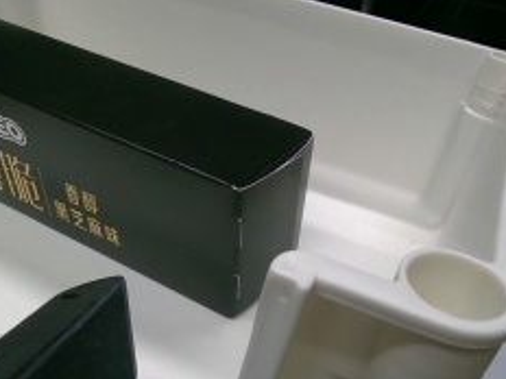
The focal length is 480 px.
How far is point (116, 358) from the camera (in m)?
0.082
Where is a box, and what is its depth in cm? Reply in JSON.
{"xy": [88, 151], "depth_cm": 15.1}
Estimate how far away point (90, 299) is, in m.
0.076
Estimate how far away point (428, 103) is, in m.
0.225
